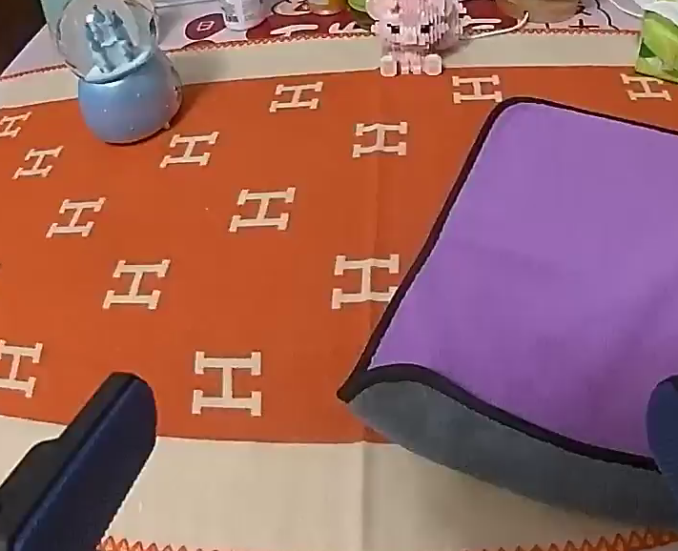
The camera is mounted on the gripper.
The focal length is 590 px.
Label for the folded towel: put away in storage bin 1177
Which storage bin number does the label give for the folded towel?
The label says the folded towel goes in storage bin 1177.

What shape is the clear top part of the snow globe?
Round, like a ball

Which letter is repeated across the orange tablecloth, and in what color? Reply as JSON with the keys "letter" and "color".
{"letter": "H", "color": "cream"}

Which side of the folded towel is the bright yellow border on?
The border is black, not yellow

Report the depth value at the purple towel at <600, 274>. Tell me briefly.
Estimated at 0.379m.

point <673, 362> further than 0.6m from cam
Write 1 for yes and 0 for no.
0

